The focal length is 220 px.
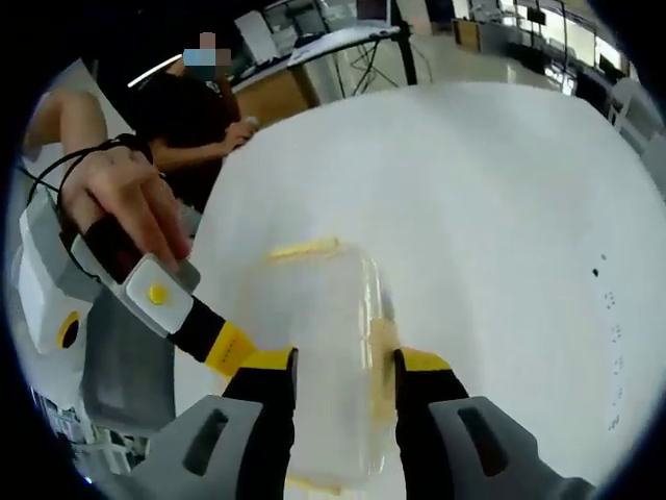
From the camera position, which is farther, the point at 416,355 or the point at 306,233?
the point at 306,233

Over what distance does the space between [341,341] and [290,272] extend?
3.84 inches

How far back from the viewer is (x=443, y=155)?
0.840 feet

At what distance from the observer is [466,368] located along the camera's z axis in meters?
0.145

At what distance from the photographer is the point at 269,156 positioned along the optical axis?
0.386 m

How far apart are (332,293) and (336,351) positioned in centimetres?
5.8

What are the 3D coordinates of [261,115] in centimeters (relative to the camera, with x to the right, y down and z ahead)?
(-65.9, -114.0, 147.7)

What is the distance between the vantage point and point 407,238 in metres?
0.219

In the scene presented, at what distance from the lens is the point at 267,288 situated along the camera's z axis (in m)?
0.244

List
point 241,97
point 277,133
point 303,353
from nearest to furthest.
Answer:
1. point 303,353
2. point 277,133
3. point 241,97

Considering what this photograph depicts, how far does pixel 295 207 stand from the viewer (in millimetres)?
289

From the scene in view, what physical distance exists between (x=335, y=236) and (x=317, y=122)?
0.972ft

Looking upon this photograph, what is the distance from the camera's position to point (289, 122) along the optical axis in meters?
0.444

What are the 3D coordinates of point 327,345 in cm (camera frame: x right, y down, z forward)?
(-1.3, 8.6, 19.3)

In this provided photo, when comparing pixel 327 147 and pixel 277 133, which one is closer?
pixel 327 147

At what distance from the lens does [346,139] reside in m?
0.334

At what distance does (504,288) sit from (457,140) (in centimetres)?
22.5
